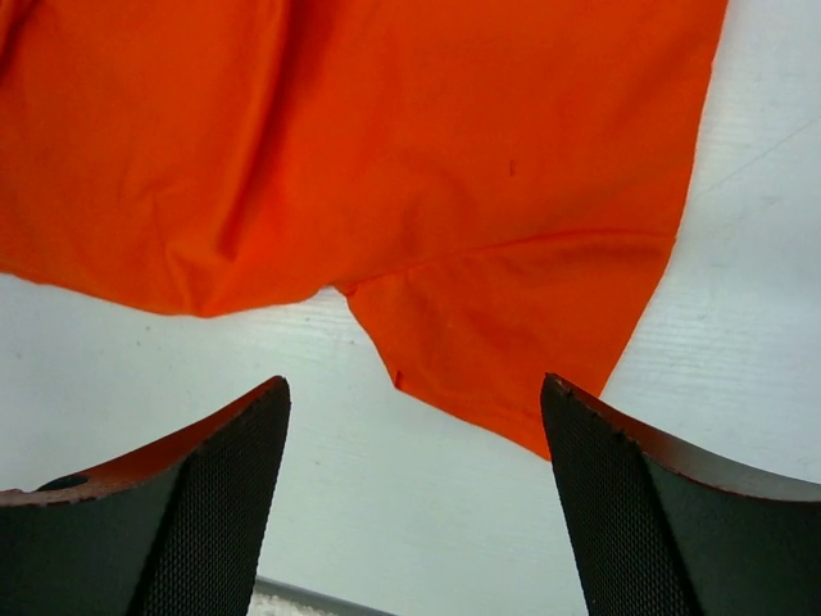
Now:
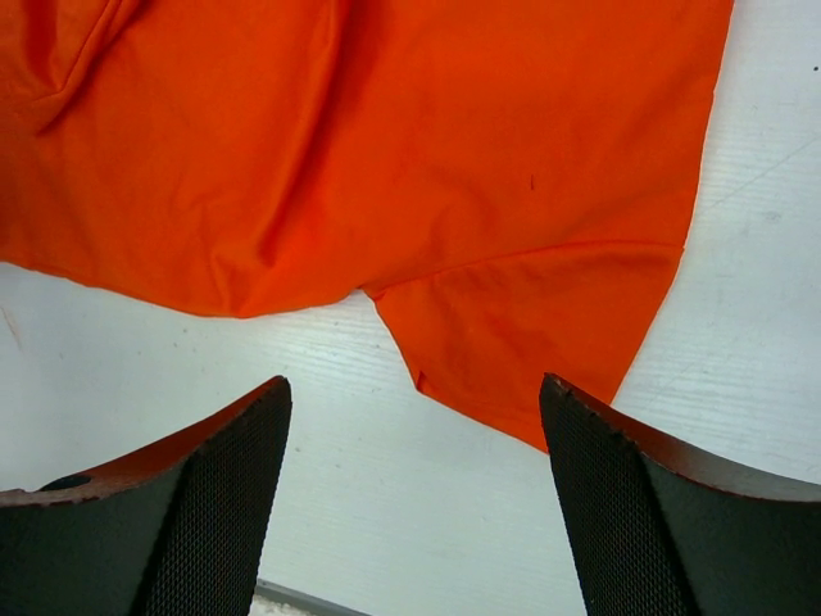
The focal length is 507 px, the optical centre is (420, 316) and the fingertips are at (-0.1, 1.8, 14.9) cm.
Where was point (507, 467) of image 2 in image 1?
[491, 462]
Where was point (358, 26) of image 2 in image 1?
out of view
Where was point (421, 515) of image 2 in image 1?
[405, 510]
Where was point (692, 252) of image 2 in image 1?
[684, 241]
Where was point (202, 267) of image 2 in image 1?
[157, 262]
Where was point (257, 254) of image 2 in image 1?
[216, 248]
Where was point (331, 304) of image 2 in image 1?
[300, 301]
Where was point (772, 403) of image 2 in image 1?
[764, 397]
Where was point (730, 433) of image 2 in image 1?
[720, 426]
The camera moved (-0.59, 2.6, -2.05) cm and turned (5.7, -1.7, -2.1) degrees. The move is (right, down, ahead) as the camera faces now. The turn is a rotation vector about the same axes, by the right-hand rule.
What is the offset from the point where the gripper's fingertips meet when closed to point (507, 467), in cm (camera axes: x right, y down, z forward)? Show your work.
Match in image 1: (491, 462)
Lens distortion: small
Without the rotation = (491, 462) rotated by (-5.7, 1.7, 2.1) degrees = (503, 522)
Shift in y = 522 − 467 = 55 px
Pixels from centre = 522 − 316 = 206 px
Depth = (focal length × move down − pixels from centre × move ahead) / shift = (507 × 2.6 − 206 × (-2.05)) / 55 = (1318.2 − (-422.3)) / 55 = 1740.5 / 55 = 31.6 cm
Right of the camera = (x − centre x) × depth / focal length = (507 − 420) × 31.6 / 507 = 5.4 cm
Down from the camera = (y − centre y) × depth / focal length = (467 − 316) × 31.6 / 507 = 9.4 cm
Offset = (right, down, depth) − fingertips = (5.4, 9.4, 31.6) − (-0.1, 1.8, 14.9) = (5.5, 7.6, 16.7) cm
Between the fingers? no
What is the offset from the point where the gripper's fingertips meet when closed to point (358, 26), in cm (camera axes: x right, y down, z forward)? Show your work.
Match in image 1: out of view, so can't triangulate
Estimated depth ≈ 29.6 cm
Right of the camera ≈ -3.7 cm
Down from the camera ≈ -17.1 cm
Offset = (right, down, depth) − fingertips = (-3.7, -17.1, 29.6) − (-0.1, 1.8, 14.9) = (-3.6, -18.9, 14.7) cm
Between the fingers? no
